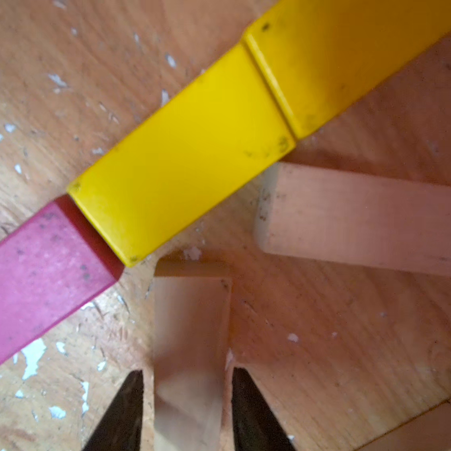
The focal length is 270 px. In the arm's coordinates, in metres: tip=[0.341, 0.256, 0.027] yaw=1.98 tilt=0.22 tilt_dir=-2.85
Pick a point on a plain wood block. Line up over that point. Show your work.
Plain wood block: at (190, 351)
Going straight down, the gripper lands at: (191, 386)
Error right in the picture ≈ -0.001 m
Error up in the picture ≈ 0.018 m
Picture right, in the arm's axes = (cos(yaw), sin(yaw)) = (cos(1.98), sin(1.98)) = (-0.398, 0.917)
Picture up, in the arm's axes = (-sin(yaw), cos(yaw)) = (-0.917, -0.398)
Move = error right × picture right + error up × picture up = -0.001 × (-0.398, 0.917) + 0.018 × (-0.917, -0.398) = (-0.016, -0.008) m
New position = tip + move = (0.341, 0.256) + (-0.016, -0.008) = (0.325, 0.248) m
Distance to move = √((-0.016)² + (-0.008)²) = 0.018 m
Lined up before moving (within 0.02 m)? 0.018 < 0.02, so yes
